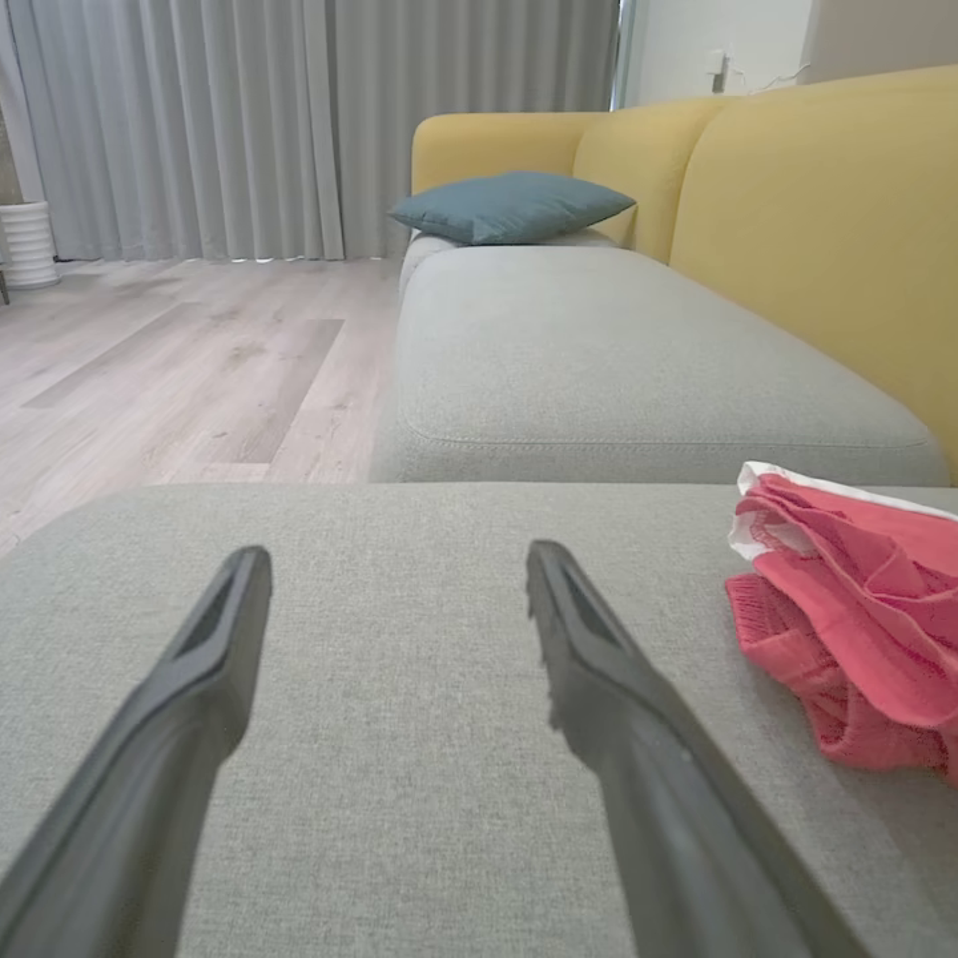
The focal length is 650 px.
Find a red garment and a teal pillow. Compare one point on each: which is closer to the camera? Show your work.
Red garment: at (954, 669), depth ≈ 18.5 cm
Teal pillow: at (516, 208), depth ≈ 158.3 cm
Depths: 18.5 < 158.3
Closer: red garment
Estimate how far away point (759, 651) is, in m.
0.253
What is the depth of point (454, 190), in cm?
175.5
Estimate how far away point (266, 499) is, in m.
0.452
